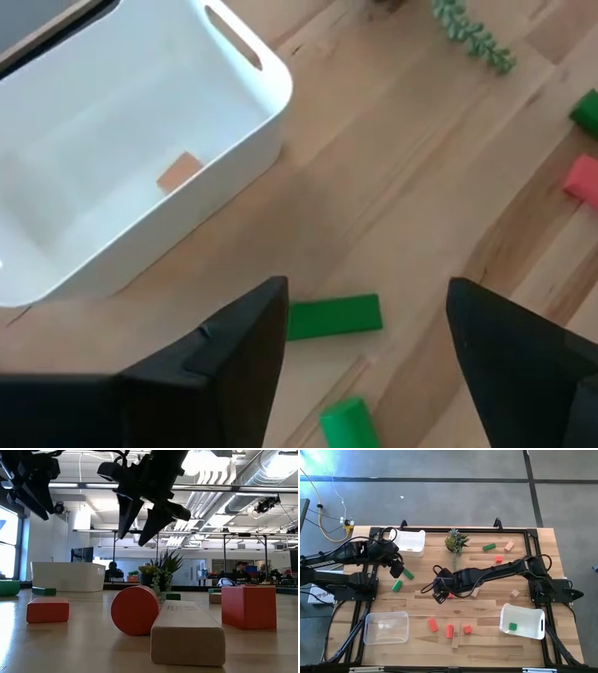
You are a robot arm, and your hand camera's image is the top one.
The 3D distance between the spot at (436, 62) and the green bar near (332, 316) comes to 22.7 centimeters.
The 3D distance between the spot at (24, 152) and the spot at (107, 67) comes to 8.5 centimeters.
The 3D distance between the spot at (310, 86) and the spot at (196, 150) comes to 10.2 centimeters.
The 3D distance between the spot at (389, 415) and the spot at (219, 297) comes to 13.9 centimeters.
Judging by eye, the green bar near (332, 316) is 26.7 centimeters from the camera.
From where the picture was taken, the spot at (24, 152) is about 30.5 centimeters away.
